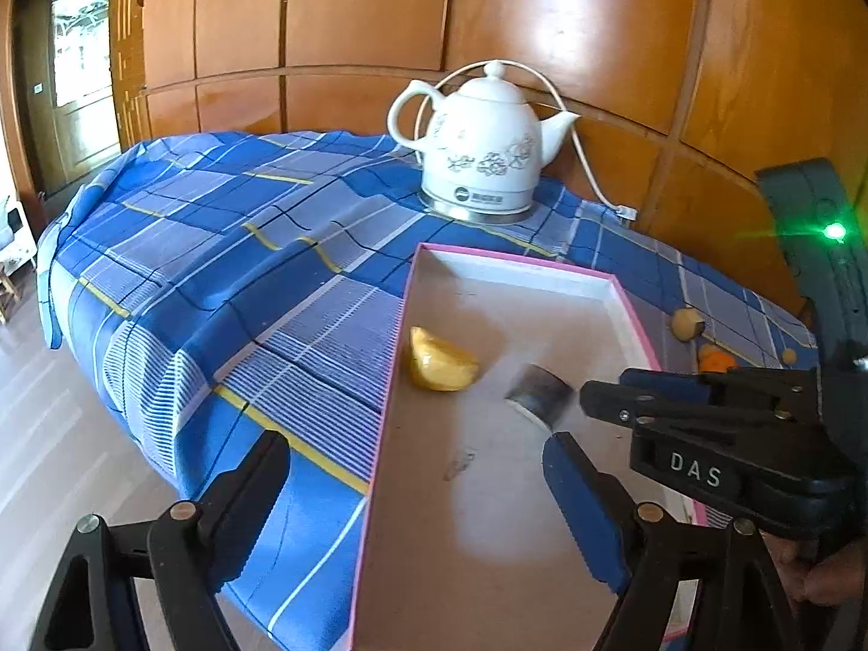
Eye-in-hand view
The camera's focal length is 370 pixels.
Would a ruler show the yellow fruit wedge as wider than 2.3 cm? Answer in JSON. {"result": true}
In this picture, how far from the camera is the yellow fruit wedge? I need it in centimetres. Answer in JSON. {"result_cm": 22.1}
Ranking the white ceramic kettle and the pink-rimmed shallow box by distance from the camera, which comes out farther? Answer in JSON. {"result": "white ceramic kettle"}
